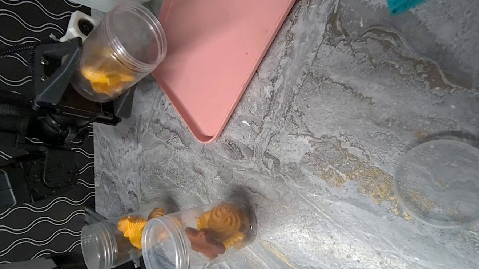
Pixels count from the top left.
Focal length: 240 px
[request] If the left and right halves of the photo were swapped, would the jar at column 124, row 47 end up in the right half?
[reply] yes
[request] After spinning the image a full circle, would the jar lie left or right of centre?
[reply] left
